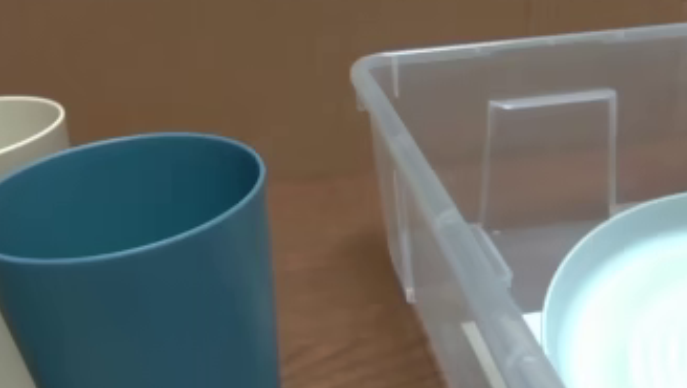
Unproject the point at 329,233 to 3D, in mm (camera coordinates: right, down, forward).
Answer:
(-10, 31, 524)

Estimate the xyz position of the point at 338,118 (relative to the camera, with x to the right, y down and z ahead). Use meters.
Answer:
(-0.004, -0.066, 0.611)

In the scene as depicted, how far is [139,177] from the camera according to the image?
0.252 m

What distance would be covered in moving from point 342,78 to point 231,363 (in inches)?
16.73

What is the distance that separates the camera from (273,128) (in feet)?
2.001

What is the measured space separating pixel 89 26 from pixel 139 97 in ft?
0.220

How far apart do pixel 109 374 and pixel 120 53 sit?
1.421ft

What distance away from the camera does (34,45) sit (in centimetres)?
56.3

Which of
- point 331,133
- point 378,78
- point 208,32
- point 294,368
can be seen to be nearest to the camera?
point 294,368

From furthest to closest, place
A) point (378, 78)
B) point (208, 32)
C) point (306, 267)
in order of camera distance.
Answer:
1. point (208, 32)
2. point (306, 267)
3. point (378, 78)

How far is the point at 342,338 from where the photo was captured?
1.323 ft

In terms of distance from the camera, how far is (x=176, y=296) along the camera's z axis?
0.593ft

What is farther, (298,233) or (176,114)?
(176,114)

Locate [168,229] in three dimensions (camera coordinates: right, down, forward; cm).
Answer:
(-6.6, 1.4, 25.9)

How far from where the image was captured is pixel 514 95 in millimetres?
458

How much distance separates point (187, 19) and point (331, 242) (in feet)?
0.716

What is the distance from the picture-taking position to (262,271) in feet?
0.685

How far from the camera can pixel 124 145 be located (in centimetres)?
24.7

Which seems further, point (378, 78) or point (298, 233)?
point (298, 233)

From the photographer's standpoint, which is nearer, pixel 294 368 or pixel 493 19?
pixel 294 368

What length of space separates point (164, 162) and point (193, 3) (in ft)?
1.135

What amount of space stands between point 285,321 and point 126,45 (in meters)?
0.285

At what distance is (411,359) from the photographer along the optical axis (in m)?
0.381
